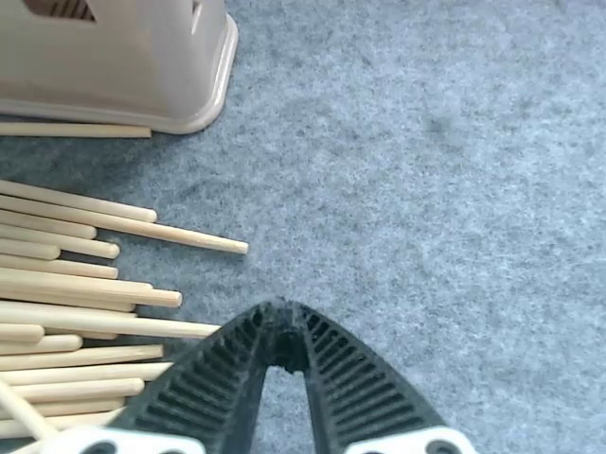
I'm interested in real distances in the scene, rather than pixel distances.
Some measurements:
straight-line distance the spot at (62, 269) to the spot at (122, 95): 2.8 inches.
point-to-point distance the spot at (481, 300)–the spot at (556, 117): 3.8 inches.
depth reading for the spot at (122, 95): 6.7 inches.
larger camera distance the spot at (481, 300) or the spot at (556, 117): The spot at (556, 117).
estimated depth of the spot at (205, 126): 7.4 inches.
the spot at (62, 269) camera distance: 6.2 inches.
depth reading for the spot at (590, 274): 6.6 inches.
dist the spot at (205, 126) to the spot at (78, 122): 2.2 inches.
